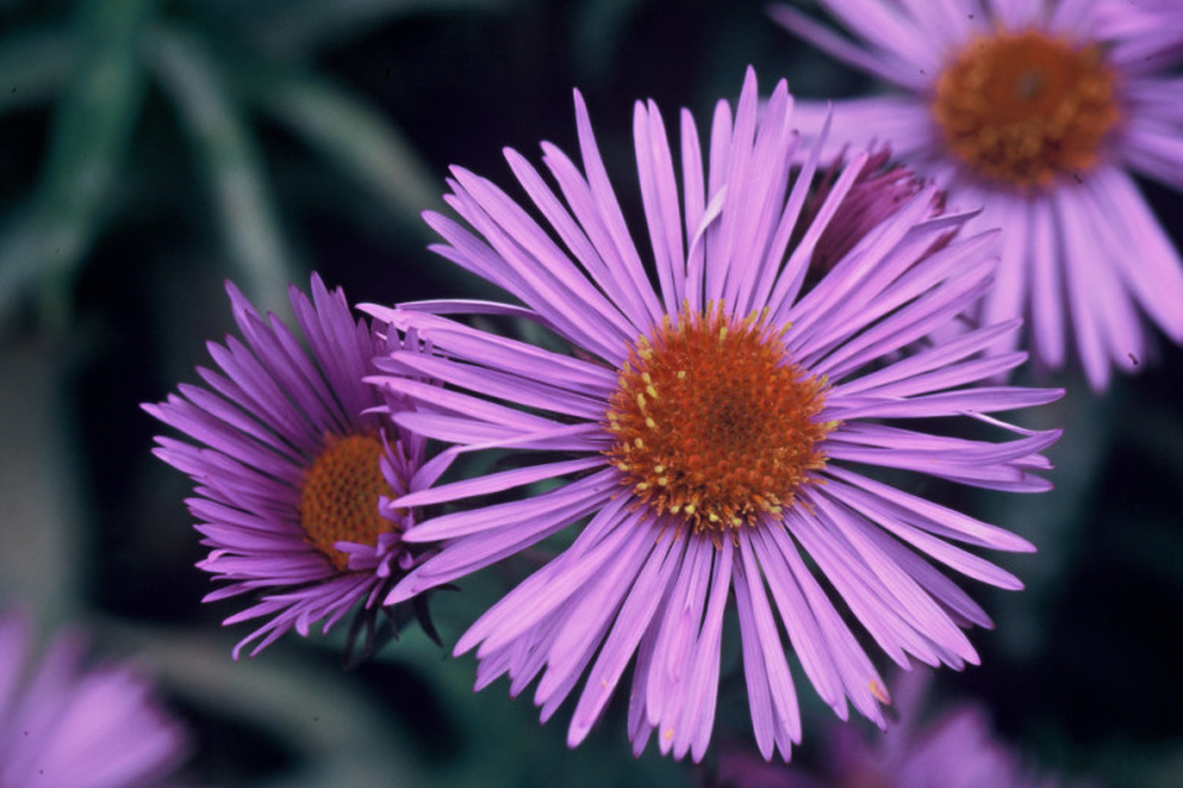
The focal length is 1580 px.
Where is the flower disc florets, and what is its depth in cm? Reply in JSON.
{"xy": [714, 420], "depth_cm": 9.2}
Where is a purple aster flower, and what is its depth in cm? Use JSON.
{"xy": [711, 428], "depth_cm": 9.2}
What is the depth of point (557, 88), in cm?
13.6
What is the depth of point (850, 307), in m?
0.089
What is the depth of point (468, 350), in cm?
8.2
